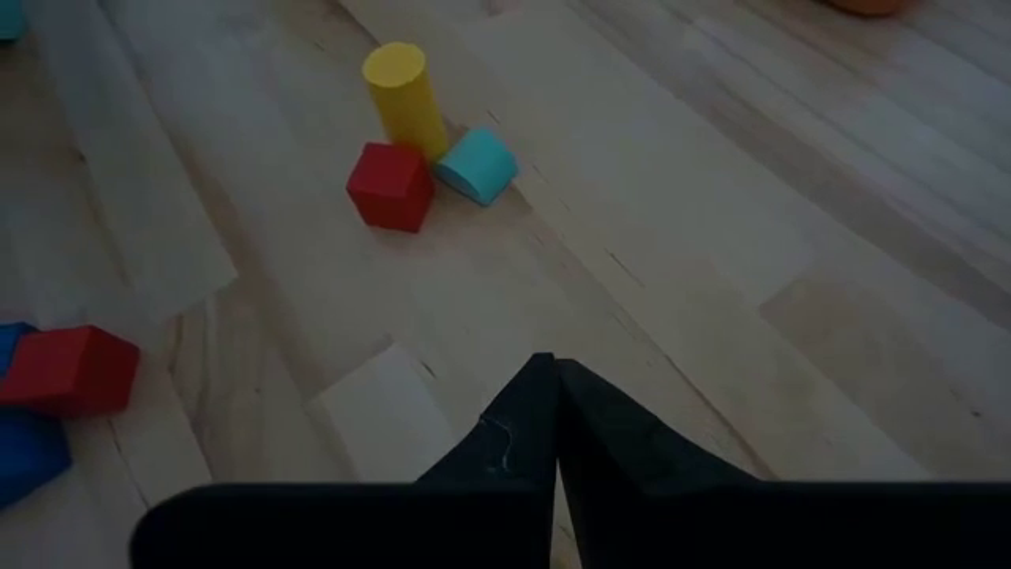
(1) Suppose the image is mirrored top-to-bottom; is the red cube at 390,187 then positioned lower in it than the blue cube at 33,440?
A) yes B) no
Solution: A
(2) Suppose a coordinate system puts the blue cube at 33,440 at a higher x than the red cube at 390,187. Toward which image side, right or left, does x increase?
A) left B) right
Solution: A
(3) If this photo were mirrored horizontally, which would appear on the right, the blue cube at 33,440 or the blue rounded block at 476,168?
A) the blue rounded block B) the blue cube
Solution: B
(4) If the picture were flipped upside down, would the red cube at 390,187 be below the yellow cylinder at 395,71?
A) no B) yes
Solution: A
